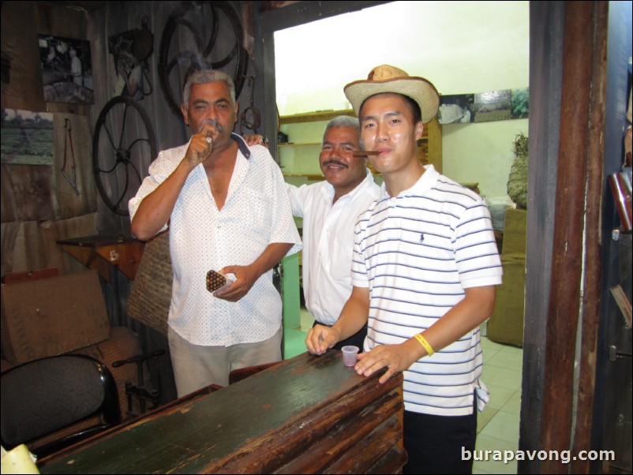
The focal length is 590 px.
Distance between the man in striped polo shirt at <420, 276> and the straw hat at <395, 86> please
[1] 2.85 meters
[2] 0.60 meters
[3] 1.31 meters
[2]
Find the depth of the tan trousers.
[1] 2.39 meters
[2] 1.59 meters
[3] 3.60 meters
[1]
